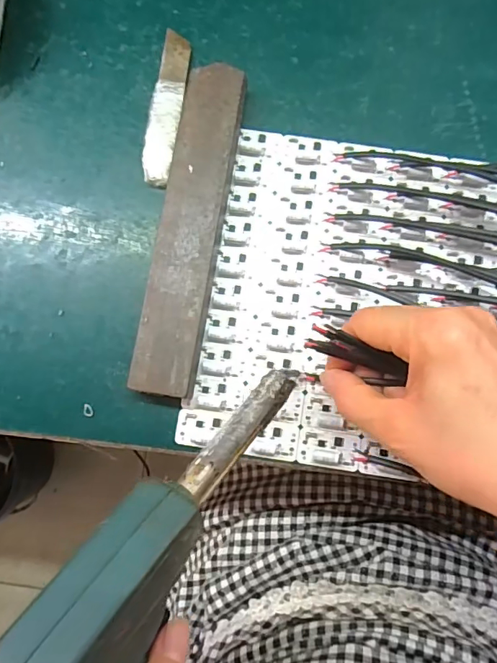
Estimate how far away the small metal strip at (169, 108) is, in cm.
29.9
